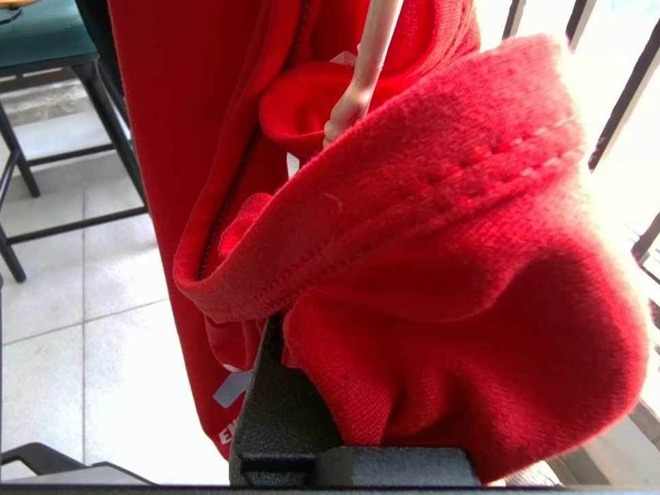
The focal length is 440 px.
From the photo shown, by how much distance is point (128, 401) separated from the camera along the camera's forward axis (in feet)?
3.036

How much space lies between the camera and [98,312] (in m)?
1.086

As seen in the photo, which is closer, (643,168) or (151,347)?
(643,168)

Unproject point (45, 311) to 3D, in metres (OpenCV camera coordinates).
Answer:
(-0.738, 0.165, 1.090)

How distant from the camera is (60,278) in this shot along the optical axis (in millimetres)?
1169

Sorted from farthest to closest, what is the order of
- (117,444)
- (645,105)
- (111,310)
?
1. (111,310)
2. (117,444)
3. (645,105)

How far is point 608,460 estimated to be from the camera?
0.743 meters

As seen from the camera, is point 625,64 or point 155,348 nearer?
point 625,64

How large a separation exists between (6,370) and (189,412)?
0.466 m

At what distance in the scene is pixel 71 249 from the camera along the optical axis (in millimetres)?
1245

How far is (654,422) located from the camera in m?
0.624

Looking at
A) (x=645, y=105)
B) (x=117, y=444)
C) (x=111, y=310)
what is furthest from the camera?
(x=111, y=310)

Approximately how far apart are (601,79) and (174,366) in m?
0.979

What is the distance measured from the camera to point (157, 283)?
115.1cm

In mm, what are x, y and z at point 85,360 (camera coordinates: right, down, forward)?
(-571, 264, 992)

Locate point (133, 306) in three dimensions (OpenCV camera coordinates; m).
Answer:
(-0.504, 0.150, 1.099)

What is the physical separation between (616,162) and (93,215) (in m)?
1.341

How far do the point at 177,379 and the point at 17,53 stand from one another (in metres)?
0.732

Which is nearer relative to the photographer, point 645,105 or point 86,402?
point 645,105

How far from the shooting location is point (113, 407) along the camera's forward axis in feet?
3.003

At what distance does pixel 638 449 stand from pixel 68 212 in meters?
1.503

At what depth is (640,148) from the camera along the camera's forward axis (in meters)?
0.697

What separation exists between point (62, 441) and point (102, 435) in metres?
0.082
